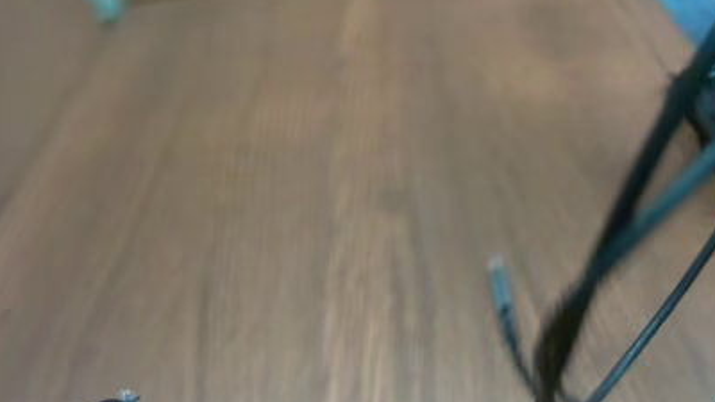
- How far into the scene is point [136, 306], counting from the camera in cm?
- Depth: 54.0 centimeters.
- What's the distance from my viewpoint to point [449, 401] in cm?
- Close to 41.2 centimeters.
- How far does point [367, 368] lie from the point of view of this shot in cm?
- I'd say 44.5 centimeters.
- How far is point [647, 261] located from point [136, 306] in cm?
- It comes to 44.8 centimeters.
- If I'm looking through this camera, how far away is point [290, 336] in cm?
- Looks like 48.2 centimeters.
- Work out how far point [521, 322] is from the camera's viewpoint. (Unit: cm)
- Estimated at 44.5 centimeters.
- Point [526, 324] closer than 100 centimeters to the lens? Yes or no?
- yes
